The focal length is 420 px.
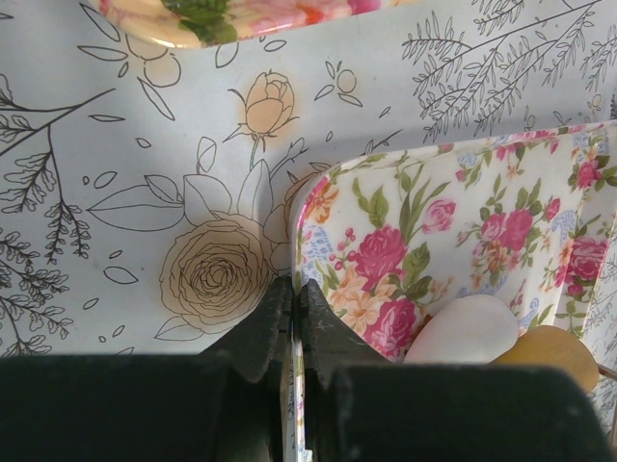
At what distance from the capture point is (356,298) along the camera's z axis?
6.60 inches

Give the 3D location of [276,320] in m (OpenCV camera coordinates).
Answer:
(-0.008, 0.022, 0.101)

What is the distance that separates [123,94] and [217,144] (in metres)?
0.028

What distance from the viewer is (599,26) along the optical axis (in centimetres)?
20.2

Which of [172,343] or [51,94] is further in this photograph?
[172,343]

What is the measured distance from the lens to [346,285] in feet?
0.533

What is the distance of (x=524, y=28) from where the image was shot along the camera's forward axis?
17.5cm

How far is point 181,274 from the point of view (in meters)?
0.129

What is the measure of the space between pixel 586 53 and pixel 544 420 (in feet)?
0.763

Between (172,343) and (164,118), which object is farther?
(172,343)

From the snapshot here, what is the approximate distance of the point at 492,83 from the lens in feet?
0.575

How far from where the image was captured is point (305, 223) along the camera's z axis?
14.3 centimetres

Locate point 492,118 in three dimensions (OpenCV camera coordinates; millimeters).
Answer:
(80, -49, 182)

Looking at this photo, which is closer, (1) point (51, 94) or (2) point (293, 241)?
(1) point (51, 94)

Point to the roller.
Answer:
(551, 351)

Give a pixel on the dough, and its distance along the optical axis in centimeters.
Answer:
(467,328), 18.4 centimeters

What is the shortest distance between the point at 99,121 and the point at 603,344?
40.2 centimetres

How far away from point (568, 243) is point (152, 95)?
24.4cm

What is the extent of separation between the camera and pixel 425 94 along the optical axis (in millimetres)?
158
